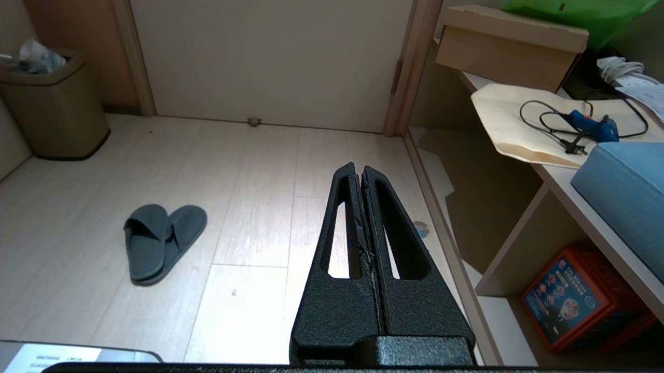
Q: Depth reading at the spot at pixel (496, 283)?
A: 757 millimeters
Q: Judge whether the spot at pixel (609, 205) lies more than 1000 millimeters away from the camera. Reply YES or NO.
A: NO
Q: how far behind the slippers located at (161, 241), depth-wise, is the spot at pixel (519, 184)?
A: 326 millimeters
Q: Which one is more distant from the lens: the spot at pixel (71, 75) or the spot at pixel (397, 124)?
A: the spot at pixel (397, 124)
